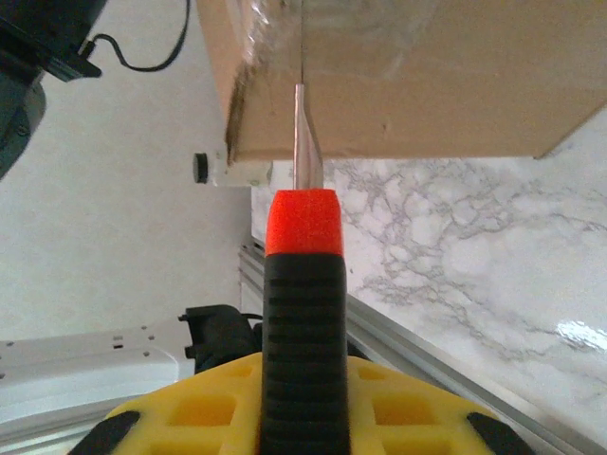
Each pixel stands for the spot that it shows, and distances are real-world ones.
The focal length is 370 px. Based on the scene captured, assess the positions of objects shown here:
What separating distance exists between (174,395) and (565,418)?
21.0cm

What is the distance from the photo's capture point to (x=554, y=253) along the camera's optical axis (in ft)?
0.63

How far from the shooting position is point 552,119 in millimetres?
159

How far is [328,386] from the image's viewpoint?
61 mm

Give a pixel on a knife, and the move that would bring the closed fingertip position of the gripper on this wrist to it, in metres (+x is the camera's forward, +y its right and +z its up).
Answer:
[302,323], offset (-0.030, -0.001, 0.020)

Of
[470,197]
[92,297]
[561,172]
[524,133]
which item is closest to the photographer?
[524,133]

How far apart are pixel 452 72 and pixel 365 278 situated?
0.25 meters

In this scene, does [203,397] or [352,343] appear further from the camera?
[352,343]

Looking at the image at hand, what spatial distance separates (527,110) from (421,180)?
129 millimetres

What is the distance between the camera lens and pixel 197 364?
1.156 ft

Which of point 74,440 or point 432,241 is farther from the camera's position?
point 74,440

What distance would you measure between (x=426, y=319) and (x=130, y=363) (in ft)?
0.85

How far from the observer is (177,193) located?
65.4 cm

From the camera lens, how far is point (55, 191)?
571 millimetres

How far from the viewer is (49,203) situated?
1.871ft

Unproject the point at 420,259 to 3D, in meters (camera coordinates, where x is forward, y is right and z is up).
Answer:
(0.280, 0.088, -0.021)

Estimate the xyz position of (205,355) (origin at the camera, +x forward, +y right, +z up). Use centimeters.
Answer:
(35.4, -9.3, -11.9)

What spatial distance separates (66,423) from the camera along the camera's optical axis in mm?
591
